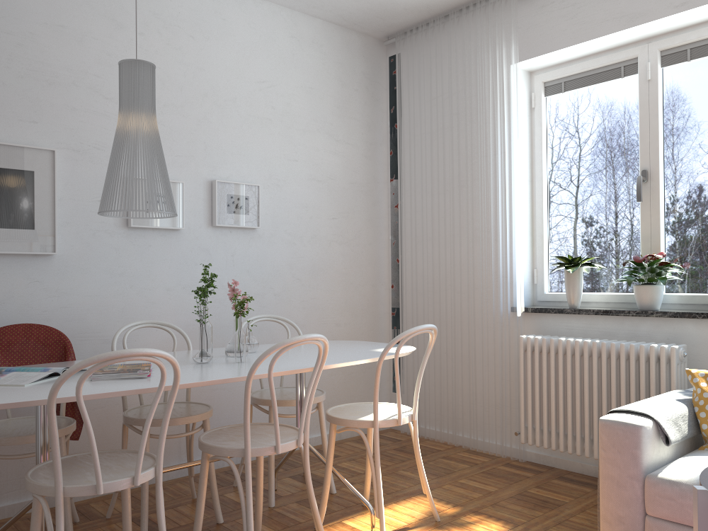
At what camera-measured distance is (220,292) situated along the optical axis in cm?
378

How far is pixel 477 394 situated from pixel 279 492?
143cm

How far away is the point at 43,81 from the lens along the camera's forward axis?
3.15m

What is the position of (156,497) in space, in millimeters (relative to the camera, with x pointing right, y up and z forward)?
(-635, -746, 2010)

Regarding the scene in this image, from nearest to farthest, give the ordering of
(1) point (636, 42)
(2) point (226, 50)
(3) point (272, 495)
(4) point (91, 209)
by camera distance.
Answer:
(3) point (272, 495)
(4) point (91, 209)
(1) point (636, 42)
(2) point (226, 50)

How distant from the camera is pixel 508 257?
3834 mm

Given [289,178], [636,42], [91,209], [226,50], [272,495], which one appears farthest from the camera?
[289,178]

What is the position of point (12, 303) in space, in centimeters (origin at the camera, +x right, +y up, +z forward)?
(-164, -18, 302)

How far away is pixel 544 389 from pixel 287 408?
5.35 ft

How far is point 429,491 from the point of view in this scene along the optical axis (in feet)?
9.36

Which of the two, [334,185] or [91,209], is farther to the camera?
[334,185]

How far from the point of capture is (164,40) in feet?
11.7

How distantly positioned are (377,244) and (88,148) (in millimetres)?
2120

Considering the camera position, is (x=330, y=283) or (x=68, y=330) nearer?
(x=68, y=330)

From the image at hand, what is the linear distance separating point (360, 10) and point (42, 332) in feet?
9.26

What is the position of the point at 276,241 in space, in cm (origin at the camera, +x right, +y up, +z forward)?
(-50, 15, 406)

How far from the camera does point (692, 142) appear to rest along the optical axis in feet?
11.1

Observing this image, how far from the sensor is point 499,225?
3916 millimetres

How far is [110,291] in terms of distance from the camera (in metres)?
3.33

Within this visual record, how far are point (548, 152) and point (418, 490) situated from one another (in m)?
2.23

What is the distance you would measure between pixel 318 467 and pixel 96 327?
150cm

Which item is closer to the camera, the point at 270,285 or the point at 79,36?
the point at 79,36

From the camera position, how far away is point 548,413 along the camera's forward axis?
351cm
